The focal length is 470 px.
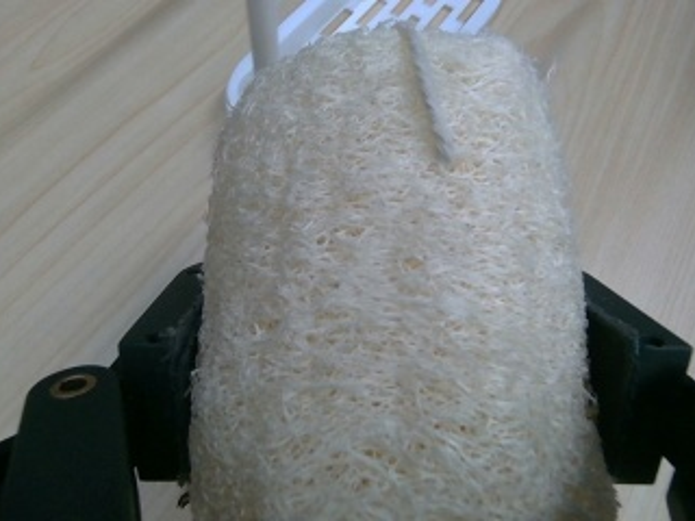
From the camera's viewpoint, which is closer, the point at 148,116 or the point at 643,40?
the point at 148,116

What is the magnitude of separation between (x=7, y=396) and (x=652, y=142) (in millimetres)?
266

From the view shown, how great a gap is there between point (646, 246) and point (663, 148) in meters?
0.052

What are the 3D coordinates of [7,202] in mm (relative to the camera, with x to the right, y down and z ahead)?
(-125, -21, 169)

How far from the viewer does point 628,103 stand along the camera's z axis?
21.6cm

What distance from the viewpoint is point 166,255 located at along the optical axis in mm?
166

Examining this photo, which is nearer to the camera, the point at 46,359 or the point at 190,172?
the point at 46,359

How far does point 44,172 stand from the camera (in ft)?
0.574

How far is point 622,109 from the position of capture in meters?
0.214

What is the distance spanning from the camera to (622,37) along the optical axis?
0.233 m

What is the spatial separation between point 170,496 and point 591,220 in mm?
178

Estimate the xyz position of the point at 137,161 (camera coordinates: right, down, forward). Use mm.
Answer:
(-81, -38, 181)

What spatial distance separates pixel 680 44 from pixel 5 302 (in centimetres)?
31.5

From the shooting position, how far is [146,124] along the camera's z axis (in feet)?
0.616

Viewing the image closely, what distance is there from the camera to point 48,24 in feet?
0.669

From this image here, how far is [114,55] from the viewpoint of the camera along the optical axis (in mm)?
201

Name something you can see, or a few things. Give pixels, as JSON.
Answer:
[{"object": "loofah sponge", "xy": [387, 283]}]

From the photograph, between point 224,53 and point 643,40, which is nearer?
point 224,53
